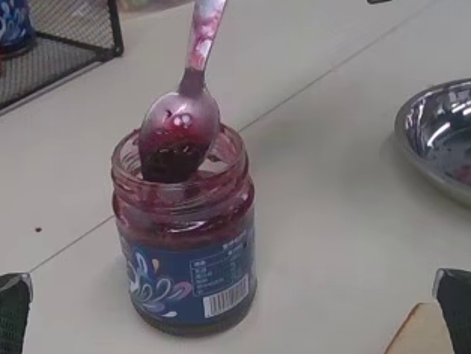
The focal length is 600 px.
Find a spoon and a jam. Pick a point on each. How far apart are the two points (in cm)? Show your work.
Spoon: pixel (181, 122), depth ≈ 21.5 cm
Jam: pixel (184, 229), depth ≈ 22.3 cm
Gap across the image ≈ 3.8 cm
Depth gap = 22.3 - 21.5 = 0.8 cm
Straight-line distance = √(gap across the image² + depth gap²) = √(3.8² + 0.8²) = 3.9 cm
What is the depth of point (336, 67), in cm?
45.4
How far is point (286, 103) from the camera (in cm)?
41.6
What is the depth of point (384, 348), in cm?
24.5
